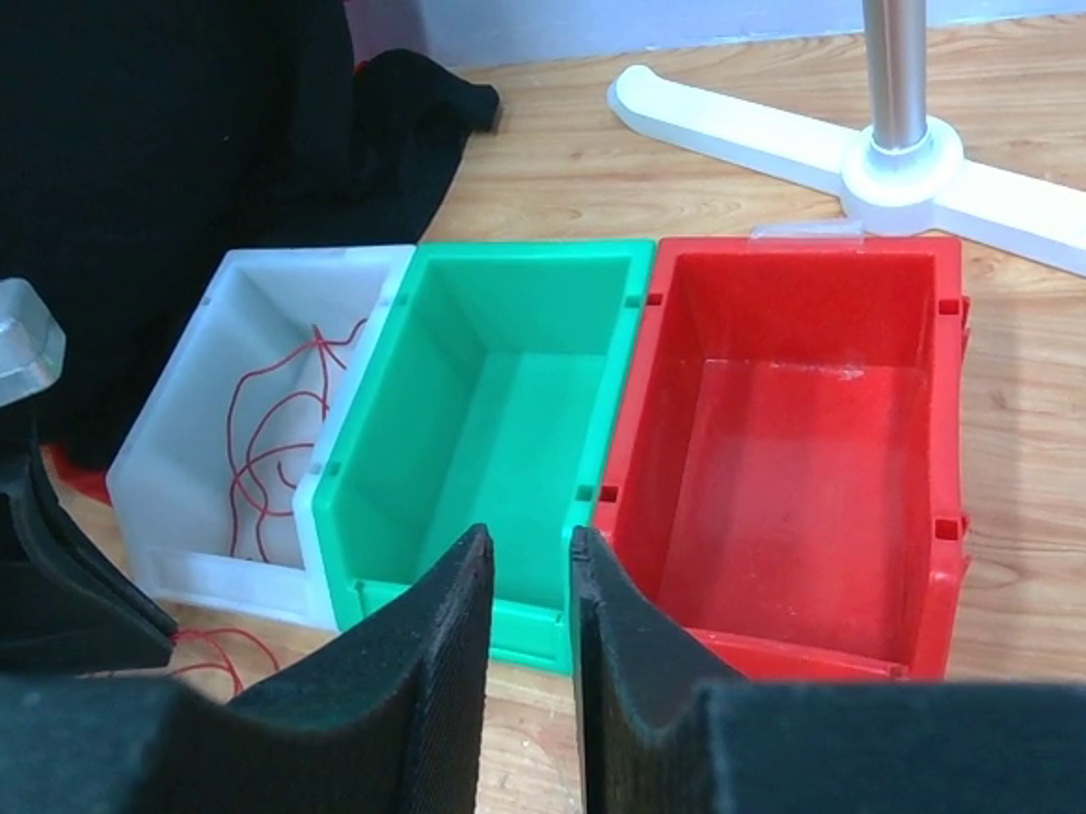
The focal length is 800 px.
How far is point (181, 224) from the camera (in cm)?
44.7
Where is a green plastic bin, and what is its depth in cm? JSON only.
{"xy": [483, 410], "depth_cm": 42.6}
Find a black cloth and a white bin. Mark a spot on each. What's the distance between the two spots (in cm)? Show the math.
Black cloth: at (127, 138), depth: about 39.9 cm
White bin: at (285, 289), depth: about 43.6 cm
Difference in the image plane: about 9.7 cm
Depth difference = 43.6 - 39.9 = 3.7 cm
Total distance = sqrt(difference in the image plane^2 + depth difference^2) = sqrt(9.7^2 + 3.7^2) = 10.4 cm
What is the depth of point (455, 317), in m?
0.408
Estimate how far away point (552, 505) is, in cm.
38.7
